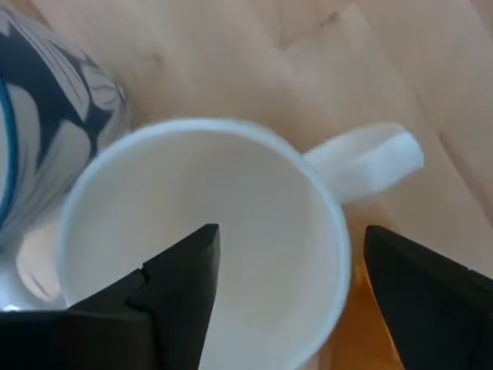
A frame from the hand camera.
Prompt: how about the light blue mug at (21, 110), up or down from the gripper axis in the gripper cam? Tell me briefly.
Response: Direction: up.

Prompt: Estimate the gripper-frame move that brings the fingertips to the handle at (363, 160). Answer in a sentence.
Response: It's 0.8 inches right, 0.9 inches up and 0.3 inches forward in the gripper's frame.

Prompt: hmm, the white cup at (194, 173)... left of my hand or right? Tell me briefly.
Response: Left!

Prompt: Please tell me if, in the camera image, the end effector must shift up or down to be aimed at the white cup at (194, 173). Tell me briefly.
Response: Up, as the camera sees it.

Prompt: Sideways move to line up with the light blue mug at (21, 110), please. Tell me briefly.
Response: Estimate: 2.7 inches left.

